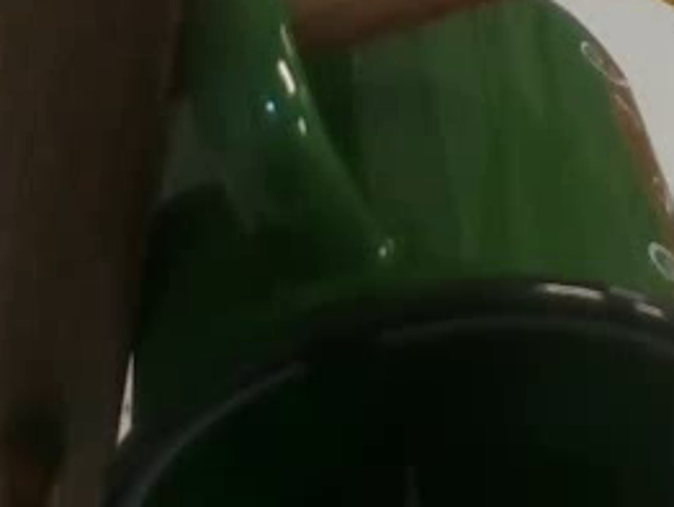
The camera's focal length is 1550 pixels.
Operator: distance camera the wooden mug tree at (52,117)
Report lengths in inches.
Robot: 7.1 inches
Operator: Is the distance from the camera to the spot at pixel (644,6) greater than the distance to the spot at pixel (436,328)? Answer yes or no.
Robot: yes
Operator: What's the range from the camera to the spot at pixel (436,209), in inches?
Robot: 7.3 inches
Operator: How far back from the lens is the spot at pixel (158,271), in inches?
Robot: 8.1 inches
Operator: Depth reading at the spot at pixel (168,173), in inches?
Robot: 8.0 inches
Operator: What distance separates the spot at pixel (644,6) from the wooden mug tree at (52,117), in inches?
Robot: 20.3 inches
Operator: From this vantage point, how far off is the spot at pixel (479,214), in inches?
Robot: 7.2 inches
